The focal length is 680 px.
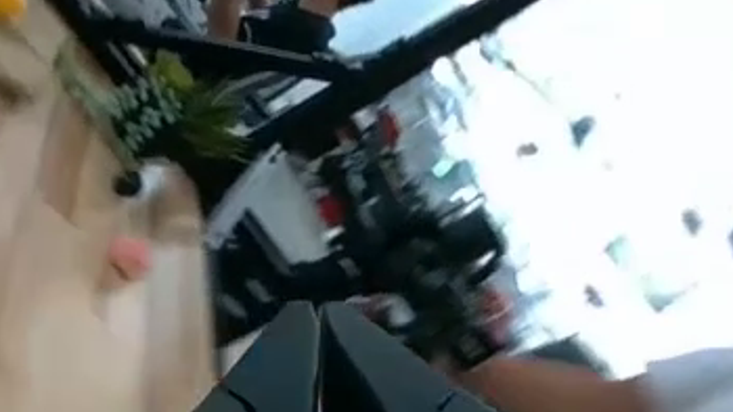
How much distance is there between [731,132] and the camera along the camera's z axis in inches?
147.50

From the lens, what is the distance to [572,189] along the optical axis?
158.03 inches

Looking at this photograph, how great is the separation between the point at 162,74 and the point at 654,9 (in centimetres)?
352.9

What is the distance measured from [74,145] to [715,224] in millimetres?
3932

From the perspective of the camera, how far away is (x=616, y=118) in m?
3.96

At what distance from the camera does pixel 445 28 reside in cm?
77.6

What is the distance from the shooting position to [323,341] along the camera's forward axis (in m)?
0.09

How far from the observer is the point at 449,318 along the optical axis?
0.82 m

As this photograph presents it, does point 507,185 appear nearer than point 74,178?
No

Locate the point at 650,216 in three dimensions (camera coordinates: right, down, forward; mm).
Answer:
(1507, 59, 3918)

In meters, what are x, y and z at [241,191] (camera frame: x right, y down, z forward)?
(-0.147, -0.017, 0.783)

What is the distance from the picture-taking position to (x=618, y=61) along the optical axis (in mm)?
3861

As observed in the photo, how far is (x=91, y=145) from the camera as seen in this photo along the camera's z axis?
562mm

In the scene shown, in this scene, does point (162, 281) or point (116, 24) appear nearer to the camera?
point (162, 281)

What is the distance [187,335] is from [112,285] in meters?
0.10

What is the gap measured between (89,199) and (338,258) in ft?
1.58

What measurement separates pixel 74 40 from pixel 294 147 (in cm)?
27.5

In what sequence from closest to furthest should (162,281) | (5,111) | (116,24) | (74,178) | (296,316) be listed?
(296,316) < (5,111) < (74,178) < (162,281) < (116,24)

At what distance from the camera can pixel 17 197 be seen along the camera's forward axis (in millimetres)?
407

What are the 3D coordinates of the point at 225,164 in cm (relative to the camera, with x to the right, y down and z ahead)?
(-16.9, -5.0, 79.4)

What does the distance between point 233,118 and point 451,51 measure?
0.27m

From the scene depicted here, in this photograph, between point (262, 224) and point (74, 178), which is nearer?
point (74, 178)

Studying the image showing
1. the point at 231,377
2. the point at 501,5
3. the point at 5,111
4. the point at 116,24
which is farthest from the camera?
the point at 501,5
